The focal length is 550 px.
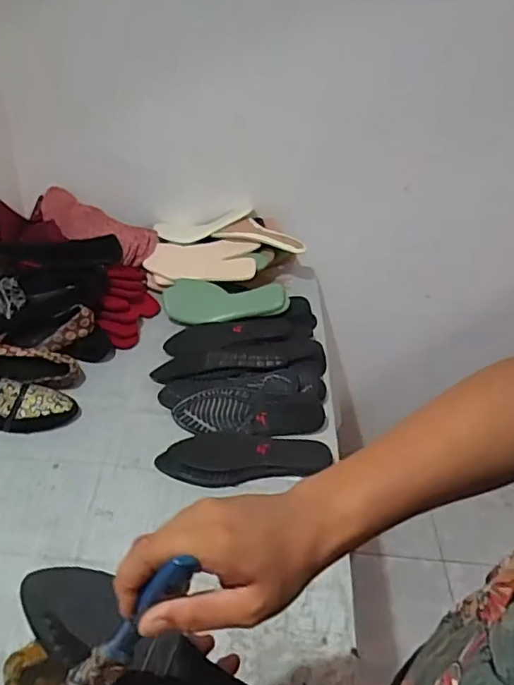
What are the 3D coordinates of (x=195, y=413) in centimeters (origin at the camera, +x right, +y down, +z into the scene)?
(-10.2, 11.6, 91.7)

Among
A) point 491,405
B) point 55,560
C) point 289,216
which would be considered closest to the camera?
point 491,405

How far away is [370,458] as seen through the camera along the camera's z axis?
41.1 centimetres

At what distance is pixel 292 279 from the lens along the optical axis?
124.3cm

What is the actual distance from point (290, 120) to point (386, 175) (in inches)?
11.88

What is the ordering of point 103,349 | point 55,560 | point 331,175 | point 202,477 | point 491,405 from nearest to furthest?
point 491,405
point 55,560
point 202,477
point 103,349
point 331,175

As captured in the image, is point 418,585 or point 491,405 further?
point 418,585

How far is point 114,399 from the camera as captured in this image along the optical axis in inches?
37.77

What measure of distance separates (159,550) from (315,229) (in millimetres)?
1071

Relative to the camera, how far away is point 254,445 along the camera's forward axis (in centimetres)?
87.7

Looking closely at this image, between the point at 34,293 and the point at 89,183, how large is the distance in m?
0.364

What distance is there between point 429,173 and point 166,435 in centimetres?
79.1

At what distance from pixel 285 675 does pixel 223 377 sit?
1.466 ft

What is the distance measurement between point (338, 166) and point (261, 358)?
17.56 inches

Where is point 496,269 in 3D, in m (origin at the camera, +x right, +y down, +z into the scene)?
(0.649, -0.202, 1.518)

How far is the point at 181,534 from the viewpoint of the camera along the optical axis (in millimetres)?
338

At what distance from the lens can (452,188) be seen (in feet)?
4.097

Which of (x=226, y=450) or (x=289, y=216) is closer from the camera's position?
(x=226, y=450)

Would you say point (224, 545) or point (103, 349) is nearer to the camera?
point (224, 545)

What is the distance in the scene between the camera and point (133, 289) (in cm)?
110.5

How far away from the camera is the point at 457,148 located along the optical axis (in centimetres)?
113.4

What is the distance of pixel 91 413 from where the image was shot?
93.2 centimetres

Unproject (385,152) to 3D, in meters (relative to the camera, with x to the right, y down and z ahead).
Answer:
(0.259, -0.384, 1.096)
